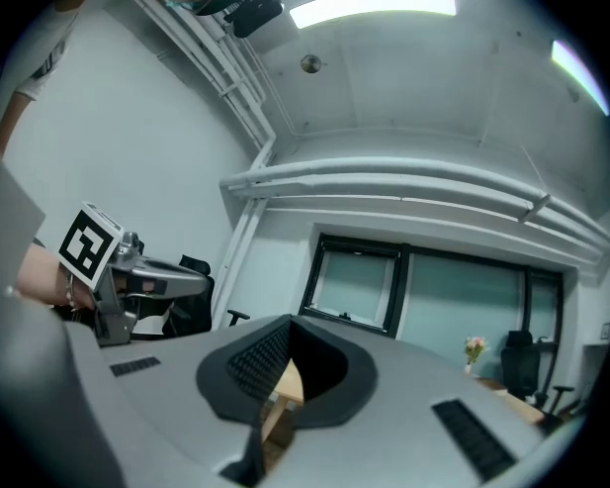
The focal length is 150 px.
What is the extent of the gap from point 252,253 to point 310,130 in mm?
1898

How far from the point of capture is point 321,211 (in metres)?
1.526

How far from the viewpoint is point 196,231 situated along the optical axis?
138.8 centimetres

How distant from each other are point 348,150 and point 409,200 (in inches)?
35.70

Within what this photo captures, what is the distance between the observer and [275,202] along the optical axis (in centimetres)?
175.2

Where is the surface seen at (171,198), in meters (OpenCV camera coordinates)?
(-1.268, -0.438, 1.099)

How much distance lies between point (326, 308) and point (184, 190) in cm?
189.6

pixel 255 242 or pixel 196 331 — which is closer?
pixel 196 331

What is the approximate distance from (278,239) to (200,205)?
94.1 cm

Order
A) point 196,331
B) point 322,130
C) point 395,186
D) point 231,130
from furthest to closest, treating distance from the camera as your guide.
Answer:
1. point 322,130
2. point 231,130
3. point 196,331
4. point 395,186

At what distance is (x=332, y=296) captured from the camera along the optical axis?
1510 mm

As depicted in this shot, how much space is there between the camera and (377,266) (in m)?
1.459

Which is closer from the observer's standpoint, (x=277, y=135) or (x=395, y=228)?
(x=395, y=228)

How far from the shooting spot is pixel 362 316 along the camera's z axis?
1.339 meters

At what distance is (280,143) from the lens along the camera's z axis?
81.17 inches

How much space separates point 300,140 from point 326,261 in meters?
1.755

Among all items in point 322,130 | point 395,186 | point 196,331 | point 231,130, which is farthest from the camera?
point 322,130

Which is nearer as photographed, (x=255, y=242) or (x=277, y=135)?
(x=255, y=242)

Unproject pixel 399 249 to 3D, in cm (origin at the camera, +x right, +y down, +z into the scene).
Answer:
(94.8, 5.8, 135.9)

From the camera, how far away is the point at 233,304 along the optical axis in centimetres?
148.7

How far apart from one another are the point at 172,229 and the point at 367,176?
184.1 centimetres

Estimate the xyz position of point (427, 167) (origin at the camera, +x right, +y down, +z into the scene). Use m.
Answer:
(0.775, -0.478, 0.735)

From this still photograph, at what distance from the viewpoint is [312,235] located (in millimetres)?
1512
